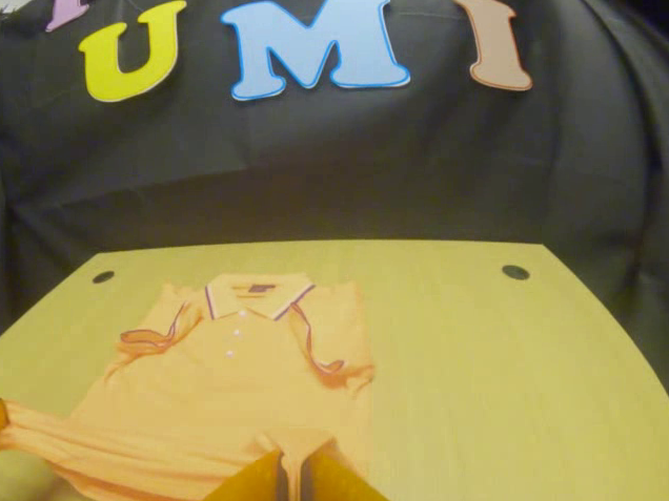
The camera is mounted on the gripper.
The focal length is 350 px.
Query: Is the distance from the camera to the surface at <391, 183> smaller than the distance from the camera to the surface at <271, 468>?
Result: No.
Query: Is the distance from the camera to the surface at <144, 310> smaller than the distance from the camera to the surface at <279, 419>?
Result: No.
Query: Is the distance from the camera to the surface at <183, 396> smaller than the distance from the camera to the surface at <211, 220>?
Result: Yes.
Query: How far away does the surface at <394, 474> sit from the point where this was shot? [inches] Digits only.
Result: 9.0
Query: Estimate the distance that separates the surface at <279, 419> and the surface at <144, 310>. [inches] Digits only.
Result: 13.2
